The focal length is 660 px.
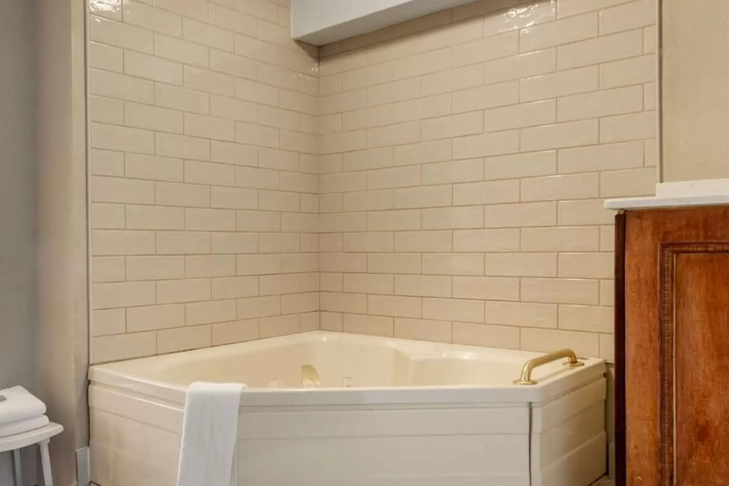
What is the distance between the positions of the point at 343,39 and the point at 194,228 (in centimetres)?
140

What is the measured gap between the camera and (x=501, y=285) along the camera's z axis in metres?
3.10

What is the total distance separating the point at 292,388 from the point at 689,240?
1379 millimetres

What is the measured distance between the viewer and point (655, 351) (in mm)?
2067

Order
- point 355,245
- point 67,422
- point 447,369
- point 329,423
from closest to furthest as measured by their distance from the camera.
point 329,423 < point 67,422 < point 447,369 < point 355,245

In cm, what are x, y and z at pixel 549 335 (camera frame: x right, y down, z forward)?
(79, 41, 295)

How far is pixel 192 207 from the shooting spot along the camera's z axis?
3.06 metres

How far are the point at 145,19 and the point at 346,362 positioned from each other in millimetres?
1894

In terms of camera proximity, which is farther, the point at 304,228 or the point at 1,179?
the point at 304,228

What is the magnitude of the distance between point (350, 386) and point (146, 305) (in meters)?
1.13

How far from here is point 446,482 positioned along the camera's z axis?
221 cm

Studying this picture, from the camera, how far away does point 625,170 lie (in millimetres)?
2777

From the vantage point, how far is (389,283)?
3.52 m

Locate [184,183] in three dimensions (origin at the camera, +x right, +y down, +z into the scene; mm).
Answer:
(-836, -274, 3023)

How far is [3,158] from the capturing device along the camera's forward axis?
2636 millimetres

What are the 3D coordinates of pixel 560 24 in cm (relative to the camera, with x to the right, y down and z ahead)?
(83, -93, 295)

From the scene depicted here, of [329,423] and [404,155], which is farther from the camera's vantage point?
[404,155]

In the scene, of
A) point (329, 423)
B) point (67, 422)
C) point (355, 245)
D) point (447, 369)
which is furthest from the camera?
point (355, 245)

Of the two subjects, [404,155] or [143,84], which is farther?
[404,155]

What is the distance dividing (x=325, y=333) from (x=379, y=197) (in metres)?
0.79

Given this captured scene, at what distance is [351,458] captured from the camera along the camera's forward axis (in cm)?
219

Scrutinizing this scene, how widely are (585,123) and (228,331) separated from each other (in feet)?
6.16

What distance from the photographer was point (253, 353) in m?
3.12
